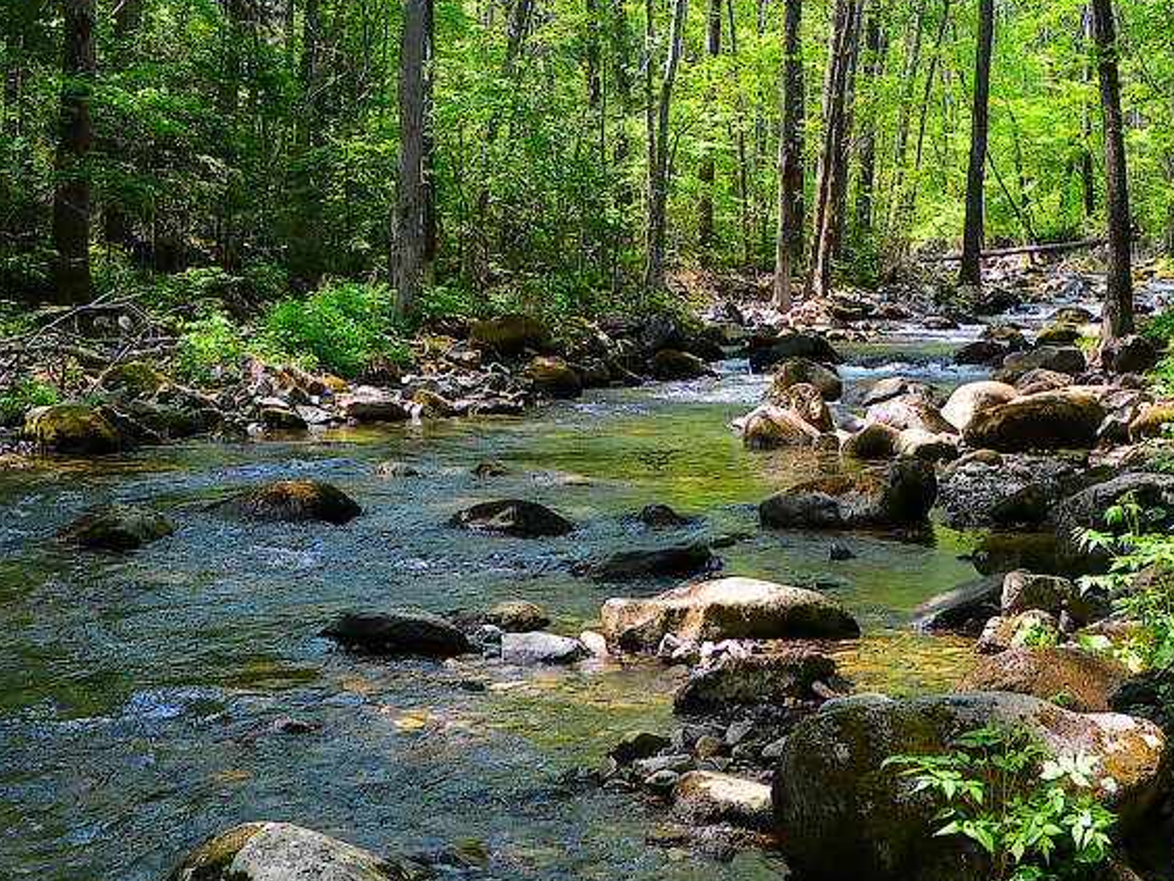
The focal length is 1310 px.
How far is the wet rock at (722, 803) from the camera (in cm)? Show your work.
Edge pixels: (674, 797), (772, 804)
Actual span ≈ 37.1 cm
Span in pixels = sqrt((772 - 674)^2 + (804 - 797)^2) = 98 px
Depth = focal length * actual span / span in pixels = 1310 * 37.1 / 98 = 495.9 cm
